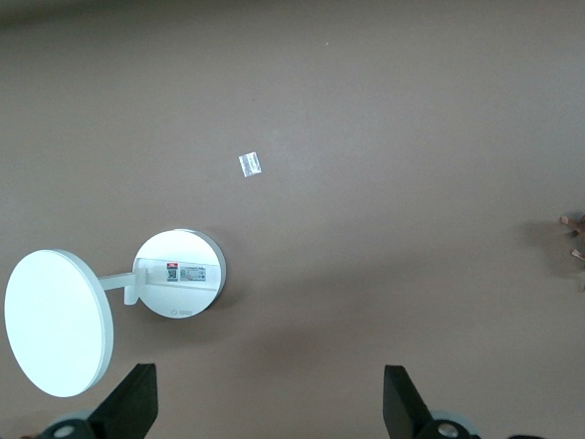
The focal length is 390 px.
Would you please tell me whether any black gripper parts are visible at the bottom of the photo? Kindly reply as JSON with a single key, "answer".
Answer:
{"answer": "yes"}
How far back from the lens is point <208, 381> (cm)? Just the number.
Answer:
54.8
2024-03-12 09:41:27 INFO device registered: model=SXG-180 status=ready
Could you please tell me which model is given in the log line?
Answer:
The model given in the log line is SXG-180.
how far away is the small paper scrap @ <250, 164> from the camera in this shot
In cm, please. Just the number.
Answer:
53.7
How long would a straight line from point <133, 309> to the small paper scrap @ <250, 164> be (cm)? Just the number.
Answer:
26.3
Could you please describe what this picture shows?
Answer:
The picture shows a plain grey-brown surface with a white device made of two joined round parts, a small pale label nearby, and black gripper fingers at the bottom edge.
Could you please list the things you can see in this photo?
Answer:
I can see a white device with two round parts, a small pale label, two black gripper fingers, and part of a brownish object at the right edge.
